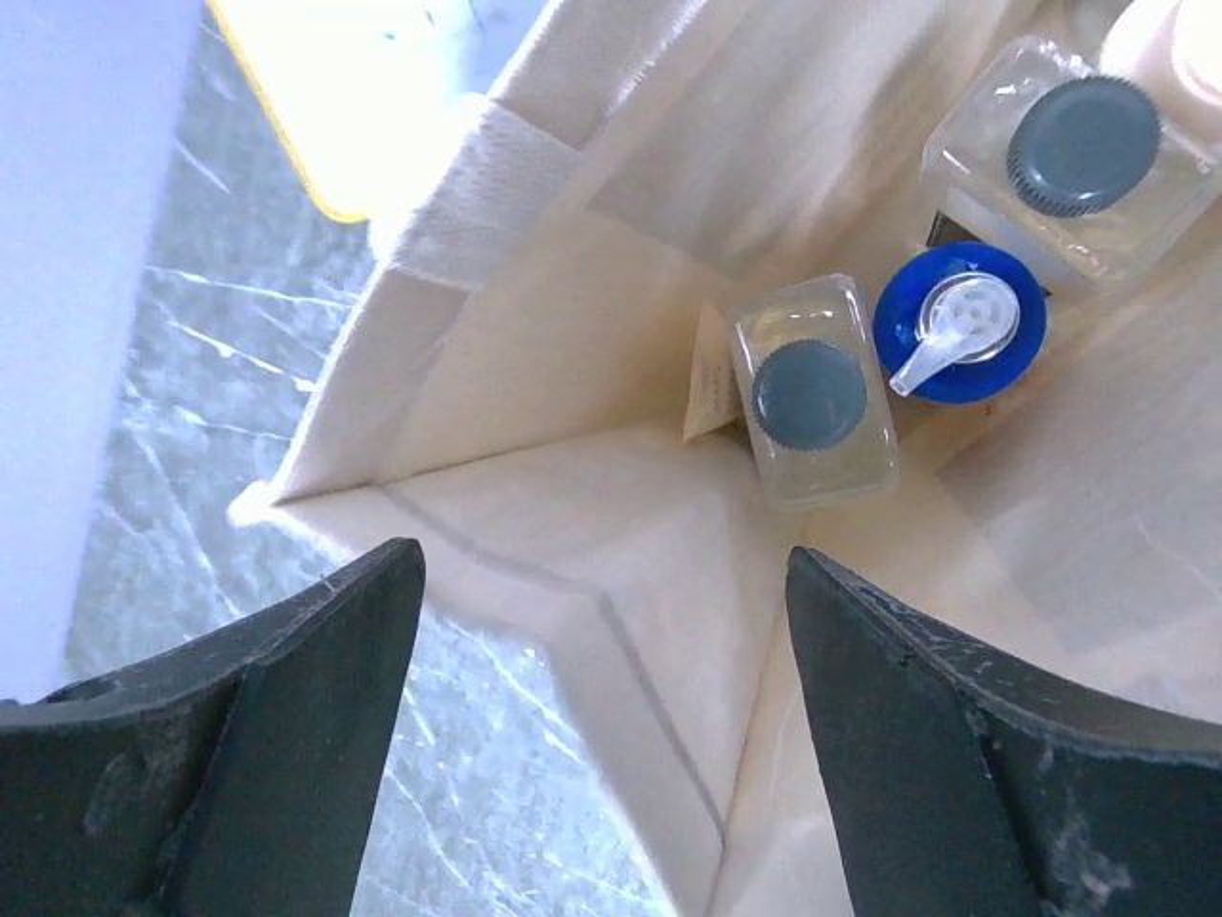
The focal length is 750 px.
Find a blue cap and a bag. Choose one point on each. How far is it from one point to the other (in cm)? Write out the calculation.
Blue cap: pixel (1083, 148), depth ~ 20.5 cm
Bag: pixel (669, 157), depth ~ 18.9 cm
Difference in the image plane ~ 11.7 cm
Depth difference = 20.5 - 18.9 = 1.6 cm
Total distance = sqrt(difference in the image plane**2 + depth difference**2) = sqrt(11.7**2 + 1.6**2) = 11.8 cm
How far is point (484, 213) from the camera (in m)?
0.150
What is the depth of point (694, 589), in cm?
21.0
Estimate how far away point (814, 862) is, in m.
0.153
